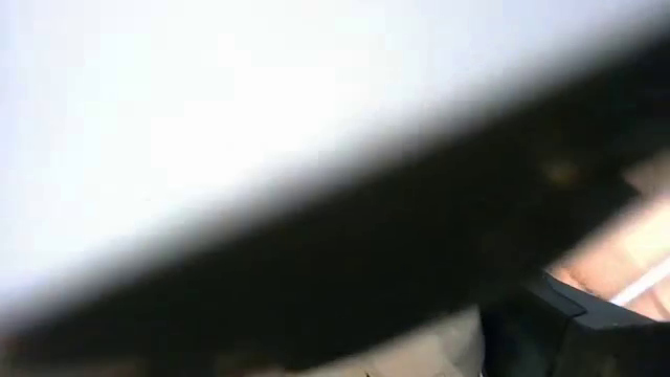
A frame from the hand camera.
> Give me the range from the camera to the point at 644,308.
173 mm
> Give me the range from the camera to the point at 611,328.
53 mm
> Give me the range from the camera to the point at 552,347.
62 mm
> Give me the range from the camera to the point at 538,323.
66 mm
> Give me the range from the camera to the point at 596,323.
57 mm
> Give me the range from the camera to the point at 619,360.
50 mm
